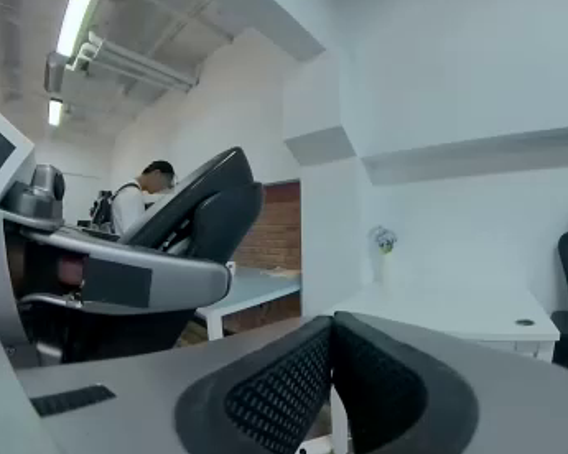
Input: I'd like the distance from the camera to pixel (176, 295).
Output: 131 millimeters
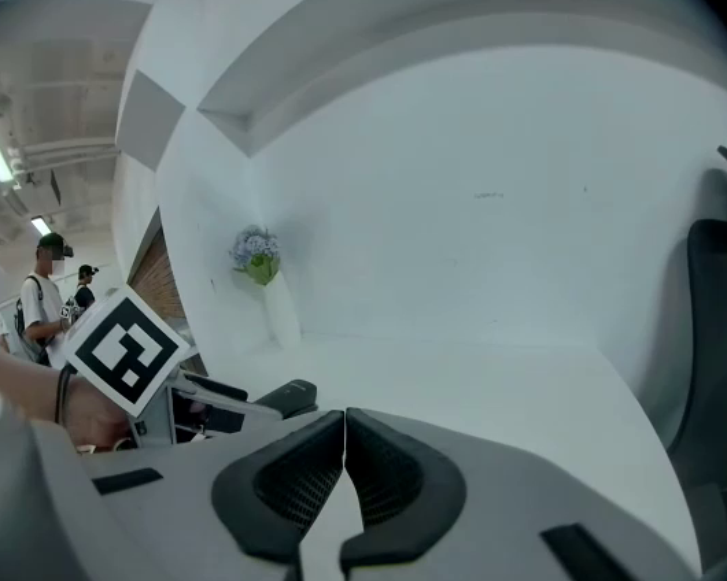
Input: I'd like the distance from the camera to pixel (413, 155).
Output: 353 millimeters
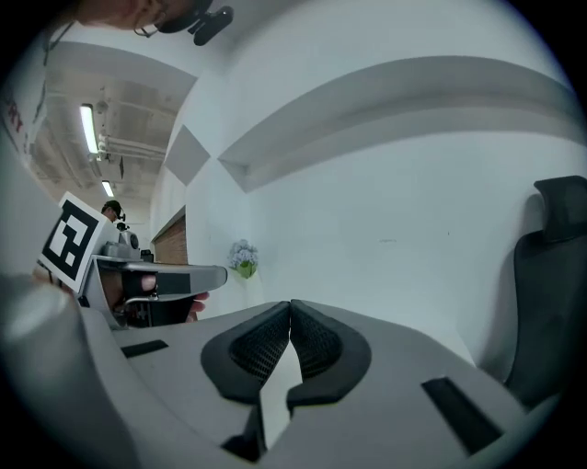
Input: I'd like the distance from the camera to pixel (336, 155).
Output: 418 millimeters
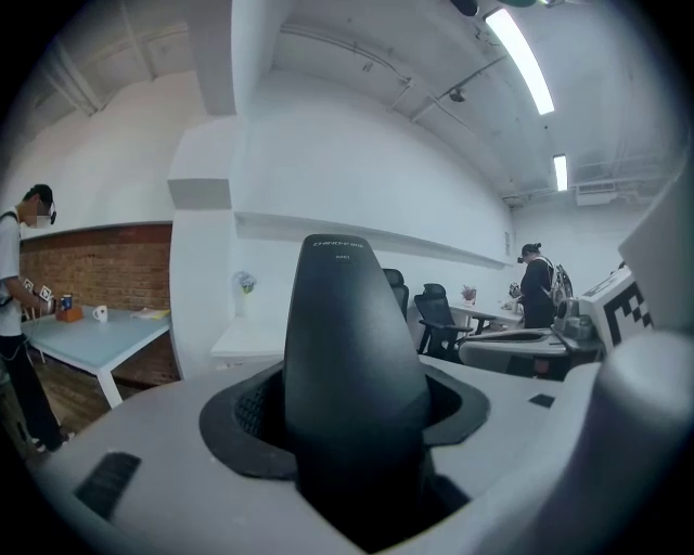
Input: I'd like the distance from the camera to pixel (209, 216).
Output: 807 millimeters
